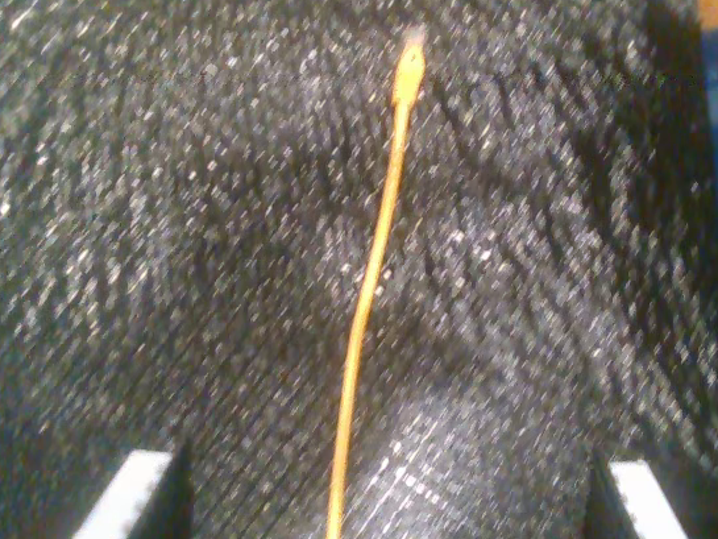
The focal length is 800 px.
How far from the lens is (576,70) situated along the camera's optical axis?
399 mm

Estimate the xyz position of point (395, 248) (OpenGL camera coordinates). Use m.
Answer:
(0.018, 0.010, -0.386)

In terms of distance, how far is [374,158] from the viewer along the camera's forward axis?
38.9 cm

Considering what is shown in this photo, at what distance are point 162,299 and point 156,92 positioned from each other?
98mm

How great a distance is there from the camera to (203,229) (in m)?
0.381

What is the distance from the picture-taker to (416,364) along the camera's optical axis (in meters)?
0.380

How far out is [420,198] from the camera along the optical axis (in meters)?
0.389

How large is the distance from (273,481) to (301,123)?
169mm

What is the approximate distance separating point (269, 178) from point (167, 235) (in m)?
0.054

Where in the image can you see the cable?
(364, 306)

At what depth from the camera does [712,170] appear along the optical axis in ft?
1.326

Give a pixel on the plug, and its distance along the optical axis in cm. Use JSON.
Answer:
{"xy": [411, 61], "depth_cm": 39.5}

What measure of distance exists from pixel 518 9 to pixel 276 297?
18.7cm

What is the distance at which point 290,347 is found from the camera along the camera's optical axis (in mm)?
378

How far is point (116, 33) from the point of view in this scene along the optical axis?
38.7 centimetres

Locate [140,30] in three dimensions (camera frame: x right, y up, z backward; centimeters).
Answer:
(-10.3, 11.3, -38.9)
